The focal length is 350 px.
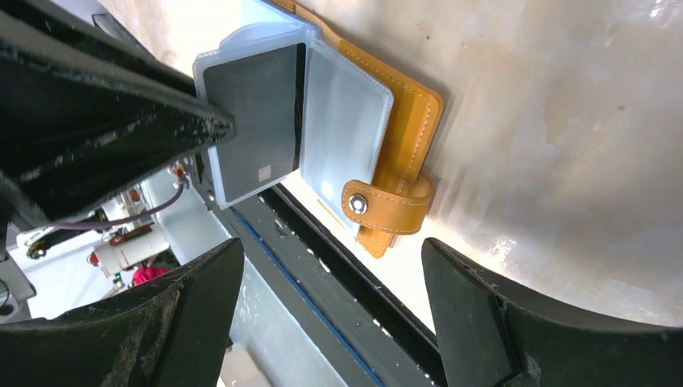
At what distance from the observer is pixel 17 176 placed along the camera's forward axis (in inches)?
4.33

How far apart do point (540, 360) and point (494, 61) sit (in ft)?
0.31

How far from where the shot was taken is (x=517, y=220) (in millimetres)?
132

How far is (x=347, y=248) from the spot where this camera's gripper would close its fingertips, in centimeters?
9.8

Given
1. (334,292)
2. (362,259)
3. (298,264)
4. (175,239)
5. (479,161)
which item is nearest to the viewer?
(479,161)

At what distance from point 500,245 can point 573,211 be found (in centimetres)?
3.3

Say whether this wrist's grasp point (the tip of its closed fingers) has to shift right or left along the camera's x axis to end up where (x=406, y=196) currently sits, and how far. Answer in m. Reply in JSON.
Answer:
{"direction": "right", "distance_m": 0.032}

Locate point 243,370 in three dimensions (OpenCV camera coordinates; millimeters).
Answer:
(-168, 298, 592)

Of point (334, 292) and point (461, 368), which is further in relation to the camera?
point (334, 292)

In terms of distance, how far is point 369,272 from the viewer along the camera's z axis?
0.24m

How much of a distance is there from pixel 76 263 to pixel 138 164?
3.77 metres

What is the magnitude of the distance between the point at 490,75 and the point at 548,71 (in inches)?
0.73

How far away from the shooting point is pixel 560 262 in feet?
0.41

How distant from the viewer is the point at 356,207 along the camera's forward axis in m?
0.16

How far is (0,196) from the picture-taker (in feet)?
0.35

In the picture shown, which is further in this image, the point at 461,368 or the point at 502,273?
the point at 502,273

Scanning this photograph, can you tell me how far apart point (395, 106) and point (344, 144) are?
1.43 inches

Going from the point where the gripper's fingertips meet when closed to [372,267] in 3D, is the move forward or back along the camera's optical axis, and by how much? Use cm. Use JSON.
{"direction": "forward", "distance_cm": 7.3}

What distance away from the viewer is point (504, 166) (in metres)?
0.13

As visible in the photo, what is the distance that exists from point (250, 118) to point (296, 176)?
0.288 ft

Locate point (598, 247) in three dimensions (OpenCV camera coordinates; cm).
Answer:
(8.4, 1.7, 11.3)

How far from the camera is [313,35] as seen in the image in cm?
16.1

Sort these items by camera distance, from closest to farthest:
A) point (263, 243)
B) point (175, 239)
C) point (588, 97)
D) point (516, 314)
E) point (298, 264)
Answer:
1. point (516, 314)
2. point (588, 97)
3. point (298, 264)
4. point (263, 243)
5. point (175, 239)

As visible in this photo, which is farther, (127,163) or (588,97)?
(127,163)

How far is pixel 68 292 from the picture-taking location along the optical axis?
2987 millimetres

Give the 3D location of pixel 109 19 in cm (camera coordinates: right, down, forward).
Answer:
(-36.5, -27.7, 54.2)

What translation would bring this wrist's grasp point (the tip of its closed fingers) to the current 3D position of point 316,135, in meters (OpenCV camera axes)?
(-0.010, -0.053, 0.040)
